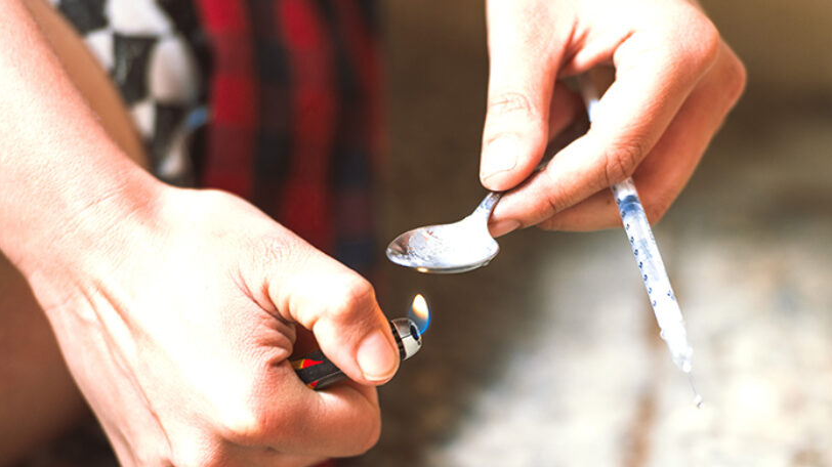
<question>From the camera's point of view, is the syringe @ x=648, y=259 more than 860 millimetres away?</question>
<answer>no</answer>
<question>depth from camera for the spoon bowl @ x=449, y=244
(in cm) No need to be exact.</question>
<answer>It's 52 centimetres away.</answer>
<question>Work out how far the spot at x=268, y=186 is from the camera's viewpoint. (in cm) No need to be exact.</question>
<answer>68 centimetres.</answer>
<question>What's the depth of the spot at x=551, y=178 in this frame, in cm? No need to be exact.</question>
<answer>Maybe 52 centimetres.</answer>
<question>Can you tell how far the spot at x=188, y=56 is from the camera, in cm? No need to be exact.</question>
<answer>66 centimetres.</answer>
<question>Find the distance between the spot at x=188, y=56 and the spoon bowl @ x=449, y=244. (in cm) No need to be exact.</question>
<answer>Around 19 centimetres, point to point.</answer>
